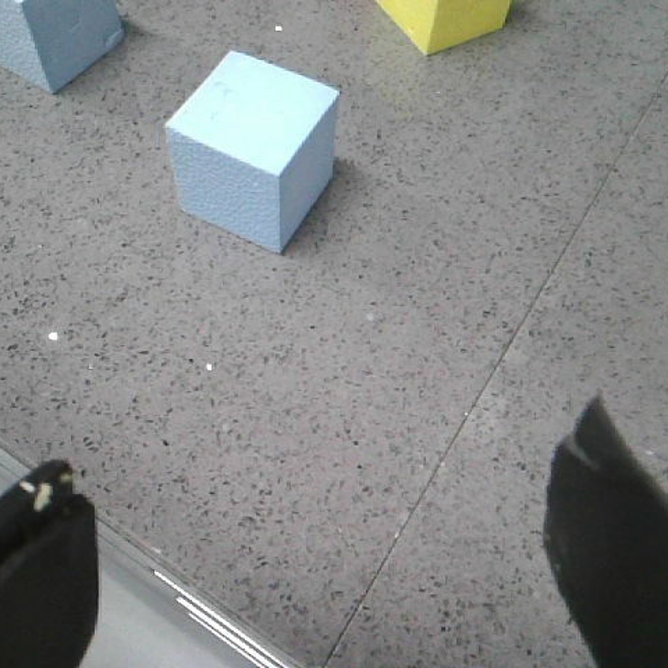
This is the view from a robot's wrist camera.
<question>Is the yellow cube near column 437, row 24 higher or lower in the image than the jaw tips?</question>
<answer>Higher.</answer>
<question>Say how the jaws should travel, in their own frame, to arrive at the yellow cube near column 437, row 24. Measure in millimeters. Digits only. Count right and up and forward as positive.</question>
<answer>75, 90, 344</answer>
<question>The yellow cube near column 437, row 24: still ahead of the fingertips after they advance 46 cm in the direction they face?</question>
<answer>No.</answer>
